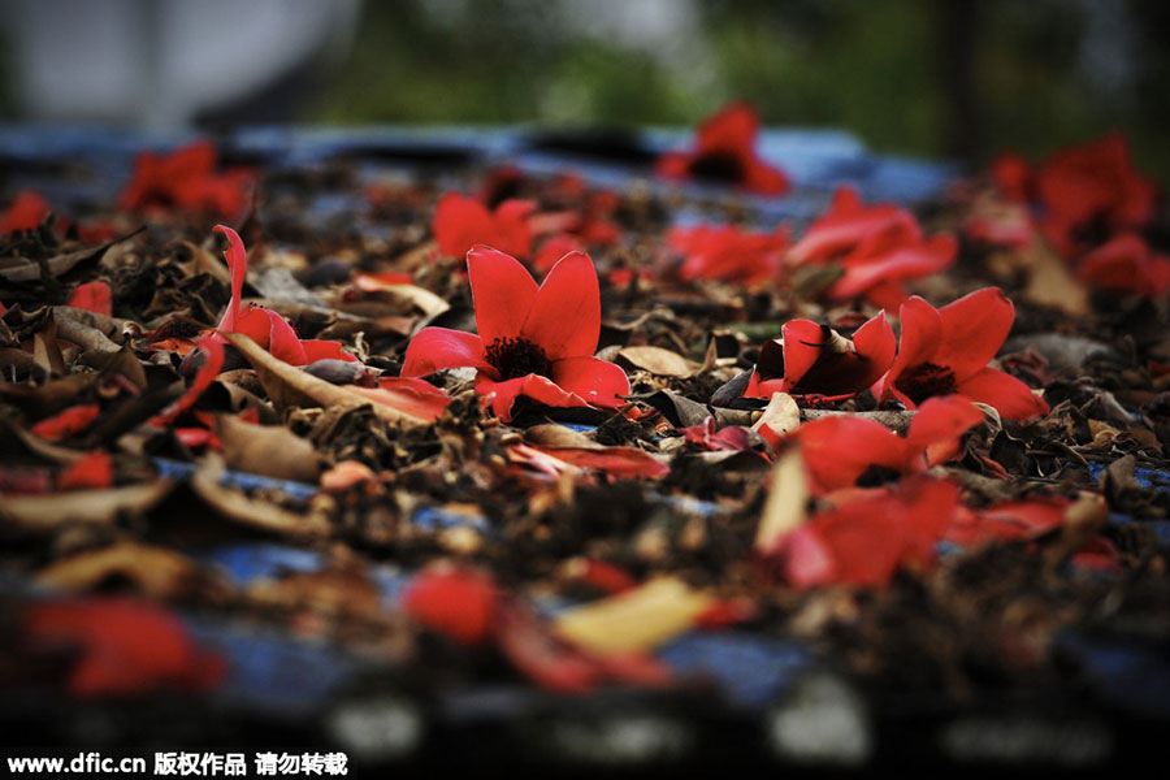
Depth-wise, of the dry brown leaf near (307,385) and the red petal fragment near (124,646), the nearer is the red petal fragment.
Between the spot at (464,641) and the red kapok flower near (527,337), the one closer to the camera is the spot at (464,641).
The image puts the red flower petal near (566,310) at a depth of 0.689 m.
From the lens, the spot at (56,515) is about 0.537 m away.
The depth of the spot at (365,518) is 0.564 m.
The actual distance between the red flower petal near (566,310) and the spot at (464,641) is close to 0.229 m.
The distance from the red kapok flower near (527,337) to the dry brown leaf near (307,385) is 0.105 m.
